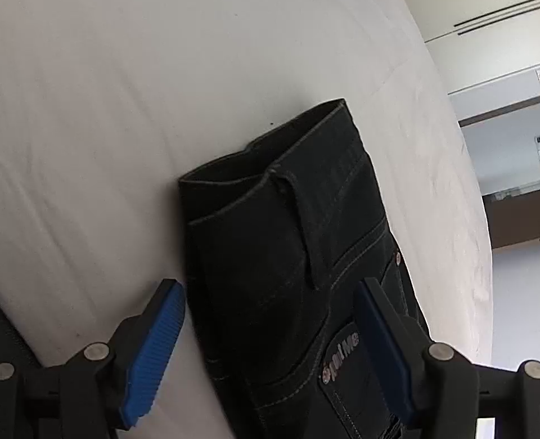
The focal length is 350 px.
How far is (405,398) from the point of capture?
0.076 meters

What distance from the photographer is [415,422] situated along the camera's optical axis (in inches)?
2.79

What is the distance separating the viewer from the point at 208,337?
14.6cm

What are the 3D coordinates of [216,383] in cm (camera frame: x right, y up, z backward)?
(-2.4, -7.6, -14.7)

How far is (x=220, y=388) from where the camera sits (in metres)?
0.147

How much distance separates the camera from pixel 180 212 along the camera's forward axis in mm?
153

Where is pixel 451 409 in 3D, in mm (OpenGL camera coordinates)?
(40, -44, -62)

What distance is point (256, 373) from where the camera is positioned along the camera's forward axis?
14.2 centimetres

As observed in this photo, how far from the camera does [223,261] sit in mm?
134

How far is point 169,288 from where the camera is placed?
0.124 m

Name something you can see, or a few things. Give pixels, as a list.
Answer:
- black pants [297,282]
- white bed [72,57]
